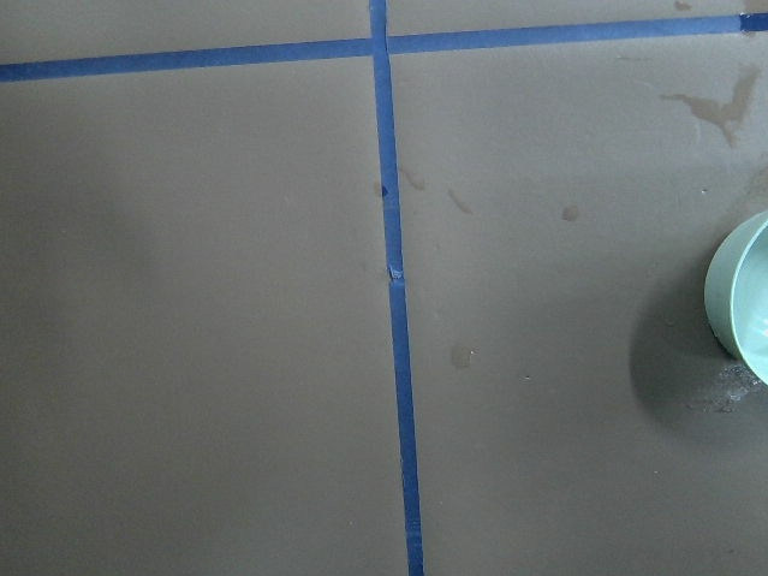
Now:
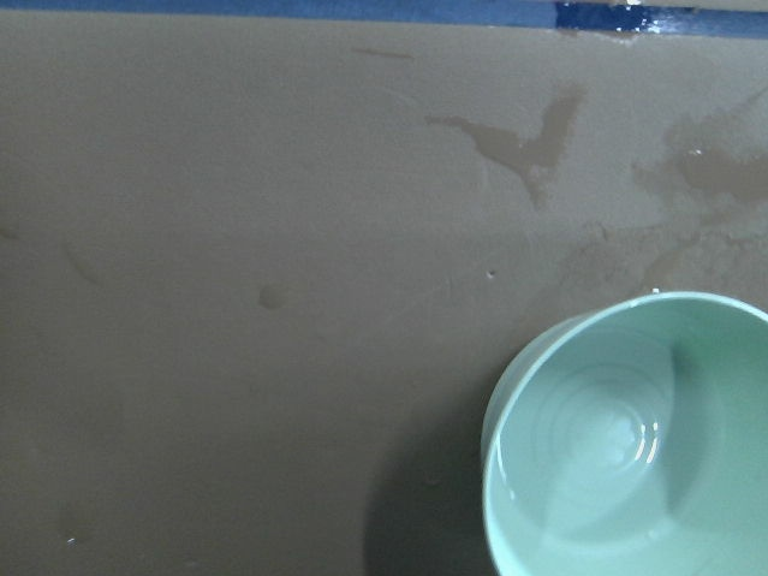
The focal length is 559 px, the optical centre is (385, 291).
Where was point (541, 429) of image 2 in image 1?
[740, 286]
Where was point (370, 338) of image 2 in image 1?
[630, 235]
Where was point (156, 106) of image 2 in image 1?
[500, 103]
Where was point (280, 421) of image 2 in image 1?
[577, 289]
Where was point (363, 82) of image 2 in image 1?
[621, 77]
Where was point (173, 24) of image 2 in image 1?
[508, 53]
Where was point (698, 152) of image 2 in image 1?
out of view
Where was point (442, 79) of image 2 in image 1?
[670, 71]
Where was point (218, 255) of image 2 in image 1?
[538, 191]
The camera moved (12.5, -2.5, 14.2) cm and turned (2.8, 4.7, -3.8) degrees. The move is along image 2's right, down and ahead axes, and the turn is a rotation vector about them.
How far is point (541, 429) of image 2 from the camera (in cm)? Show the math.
Match in image 1: (740, 286)
Lens distortion: small
Without the rotation = (740, 286) rotated by (-2.8, -4.7, 3.8) degrees = (678, 334)
Parallax in x = 678 − 541 = 137 px
Pixels from centre = 678 − 385 = 293 px
Depth = (focal length × move right − pixels from centre × move ahead) ÷ parallax = (559 × 12.5 − 293 × 14.2) ÷ 137 = (6987.5 − 4160.6) ÷ 137 = 2826.9 ÷ 137 = 20.6 cm
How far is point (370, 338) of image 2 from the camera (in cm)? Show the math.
Match in image 1: (630, 235)
Lens distortion: small
Without the rotation = (630, 235) rotated by (-2.8, -4.7, 3.8) degrees = (579, 278)
Parallax in x = 579 − 370 = 209 px
Pixels from centre = 579 − 385 = 194 px
Depth = (focal length × move right − pixels from centre × move ahead) ÷ parallax = (559 × 12.5 − 194 × 14.2) ÷ 209 = (6987.5 − 2754.8) ÷ 209 = 4232.7 ÷ 209 = 20.3 cm
